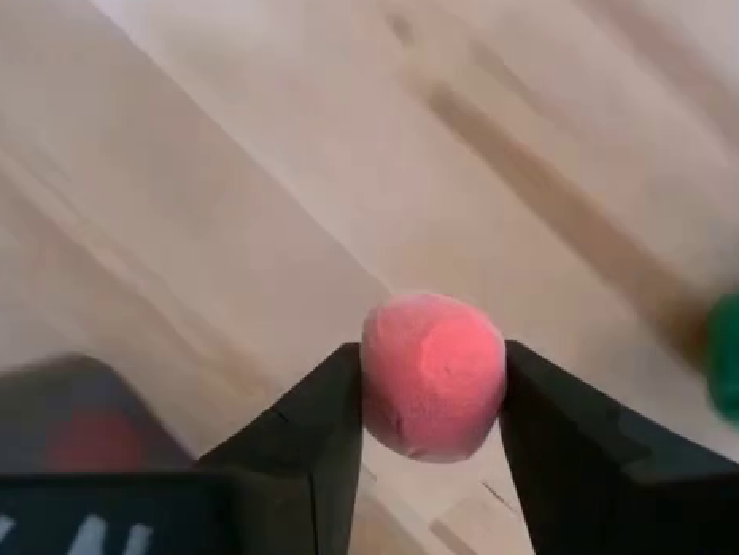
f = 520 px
Work out how far point [410, 476] is from the camera's viewpoint. In mm, please.

Approx. 158 millimeters.

How far does the camera sit from point [498, 91] in mm?

Approx. 132 millimeters.

How far is point [315, 232] from where the picture was taken in mm?

Approx. 150 millimeters.

Give me the depth of point [379, 465]. In mm, please.

Approx. 159 millimeters.

